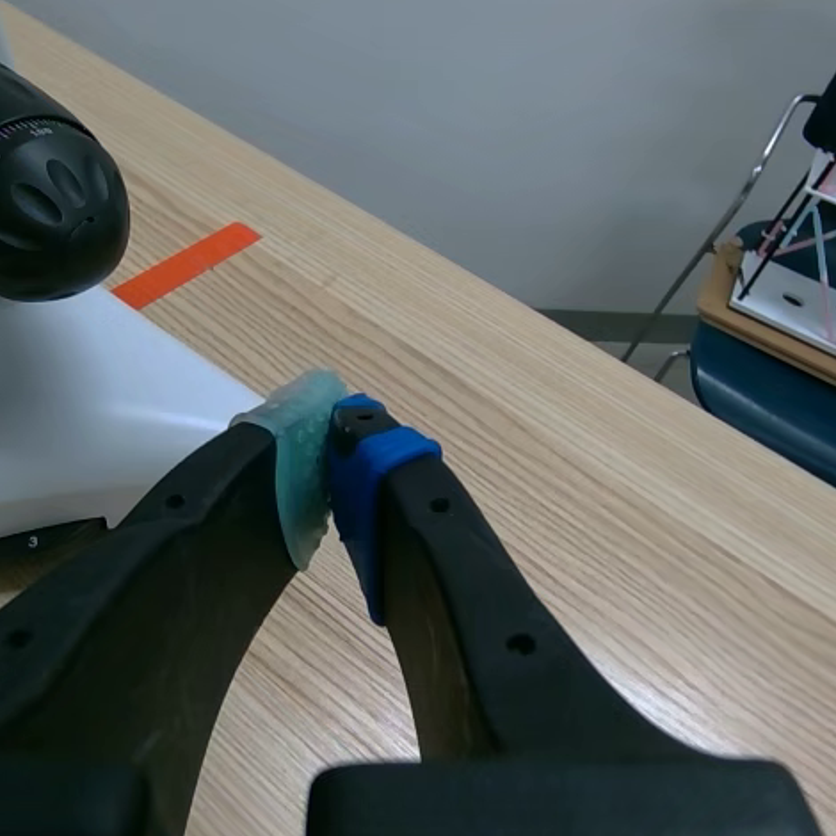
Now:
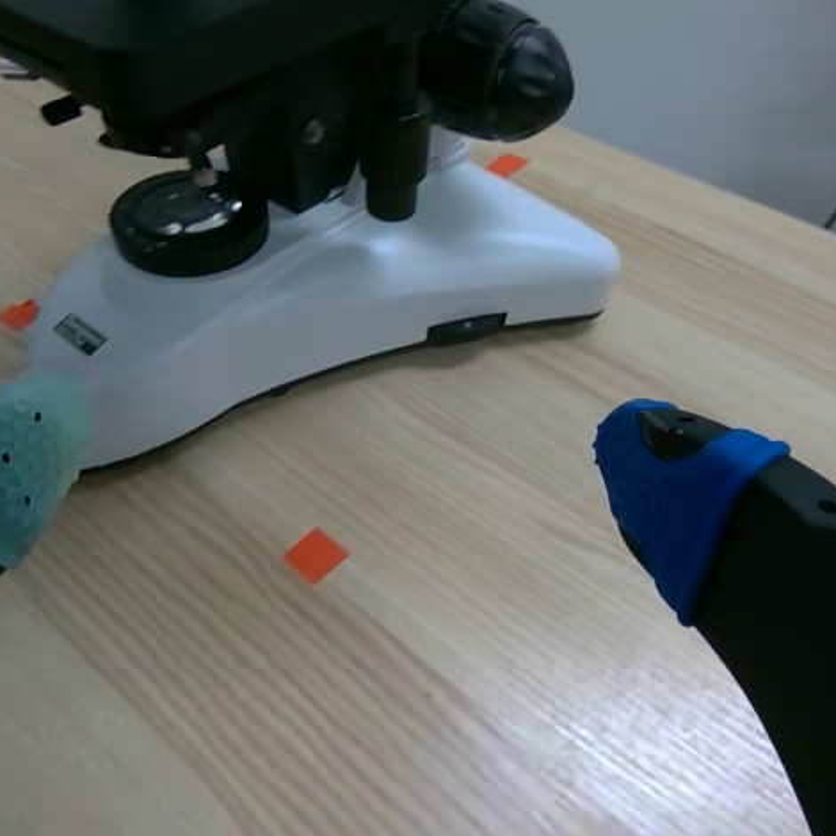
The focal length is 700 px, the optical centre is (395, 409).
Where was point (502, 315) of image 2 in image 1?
[99, 520]
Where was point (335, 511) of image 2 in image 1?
out of view
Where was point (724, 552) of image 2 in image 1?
on the gripper
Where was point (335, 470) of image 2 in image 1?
out of view
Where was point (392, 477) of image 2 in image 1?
out of view
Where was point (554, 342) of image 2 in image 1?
hidden
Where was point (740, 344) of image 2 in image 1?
hidden
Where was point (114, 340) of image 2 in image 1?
out of view
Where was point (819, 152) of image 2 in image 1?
[683, 193]
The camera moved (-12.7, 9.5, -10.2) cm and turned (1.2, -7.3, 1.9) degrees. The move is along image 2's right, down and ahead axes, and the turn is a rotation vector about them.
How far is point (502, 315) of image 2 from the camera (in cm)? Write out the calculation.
Same point in image 1: (99, 520)
Lens distortion: small
With the camera's turn undone = (99, 520) rotated by (-1.2, 7.3, -1.9) degrees = (202, 538)
Parallax in x = 202 − 502 = -300 px
Pixels from centre = 202 − 395 = -193 px
Depth = (focal length × move right − pixels from centre × move ahead) / parallax = (700 × (-12.7) − (-193) × (-10.2)) / (-300) = (-8890 − 1968.6) / (-300) = -10858.6 / (-300) = 36.2 cm
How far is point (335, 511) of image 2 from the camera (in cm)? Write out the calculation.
Same point in image 1: out of view, so can't triangulate
Estimated depth ≈ 29.7 cm
